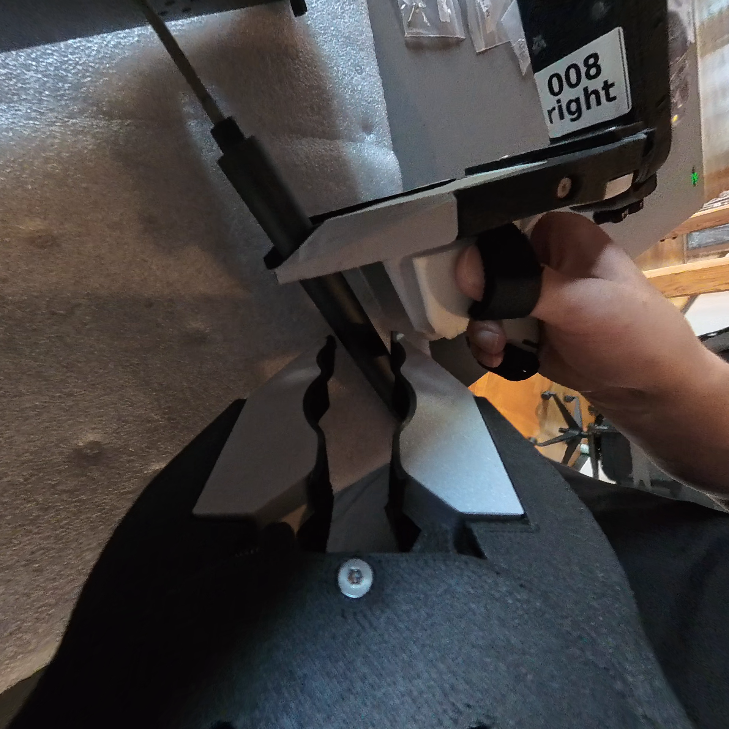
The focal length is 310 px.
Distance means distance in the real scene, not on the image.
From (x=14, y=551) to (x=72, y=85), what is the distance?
149 millimetres

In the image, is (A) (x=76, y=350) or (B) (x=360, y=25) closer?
(A) (x=76, y=350)

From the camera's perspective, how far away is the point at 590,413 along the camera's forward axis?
2.751 m

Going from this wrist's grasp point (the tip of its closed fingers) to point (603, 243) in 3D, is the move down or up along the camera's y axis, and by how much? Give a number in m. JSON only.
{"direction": "up", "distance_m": 0.040}

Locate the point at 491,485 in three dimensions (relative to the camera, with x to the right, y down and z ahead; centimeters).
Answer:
(2.8, 2.7, 6.9)

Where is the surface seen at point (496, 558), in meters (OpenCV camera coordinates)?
(0.024, 0.035, 0.056)

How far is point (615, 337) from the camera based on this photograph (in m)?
0.131

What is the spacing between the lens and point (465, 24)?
210mm

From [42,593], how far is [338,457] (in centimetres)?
11.2

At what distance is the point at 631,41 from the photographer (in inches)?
4.57

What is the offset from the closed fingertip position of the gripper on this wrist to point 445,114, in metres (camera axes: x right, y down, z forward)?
(0.054, -0.150, 0.049)

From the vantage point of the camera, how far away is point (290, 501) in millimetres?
68

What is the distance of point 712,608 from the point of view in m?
0.147

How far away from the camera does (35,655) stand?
97 millimetres

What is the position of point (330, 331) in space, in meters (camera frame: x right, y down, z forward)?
(-0.017, -0.017, 0.155)

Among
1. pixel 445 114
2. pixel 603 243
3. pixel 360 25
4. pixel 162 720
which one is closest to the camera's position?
pixel 162 720

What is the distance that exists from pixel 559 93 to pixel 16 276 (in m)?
0.228

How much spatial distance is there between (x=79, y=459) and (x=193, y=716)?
0.328 feet

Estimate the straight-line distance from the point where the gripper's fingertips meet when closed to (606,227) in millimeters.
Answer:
362

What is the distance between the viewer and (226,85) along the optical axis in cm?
12.5

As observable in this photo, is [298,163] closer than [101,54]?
No

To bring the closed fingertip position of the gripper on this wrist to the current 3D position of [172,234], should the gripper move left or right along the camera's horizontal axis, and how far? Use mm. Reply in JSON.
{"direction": "left", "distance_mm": 72}

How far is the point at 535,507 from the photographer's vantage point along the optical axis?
0.064 metres

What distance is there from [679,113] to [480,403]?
0.685 meters

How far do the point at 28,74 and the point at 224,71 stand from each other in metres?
0.063

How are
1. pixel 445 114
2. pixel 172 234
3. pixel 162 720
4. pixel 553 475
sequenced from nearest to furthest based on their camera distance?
pixel 162 720
pixel 553 475
pixel 172 234
pixel 445 114

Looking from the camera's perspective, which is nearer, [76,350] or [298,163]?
[76,350]
